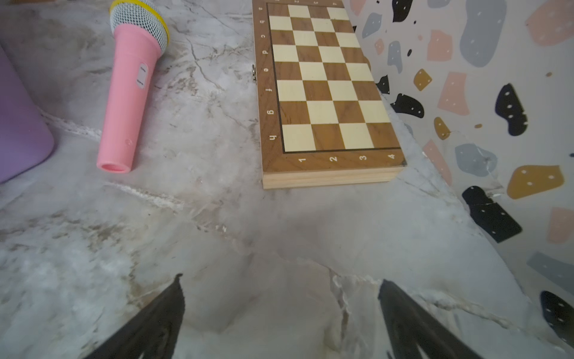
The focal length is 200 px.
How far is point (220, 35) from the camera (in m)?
0.27
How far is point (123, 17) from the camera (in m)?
0.19
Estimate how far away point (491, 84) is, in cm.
19.4
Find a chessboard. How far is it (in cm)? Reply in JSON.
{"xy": [329, 141], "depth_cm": 17.0}
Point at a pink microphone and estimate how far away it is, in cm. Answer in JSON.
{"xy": [140, 30], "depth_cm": 19.4}
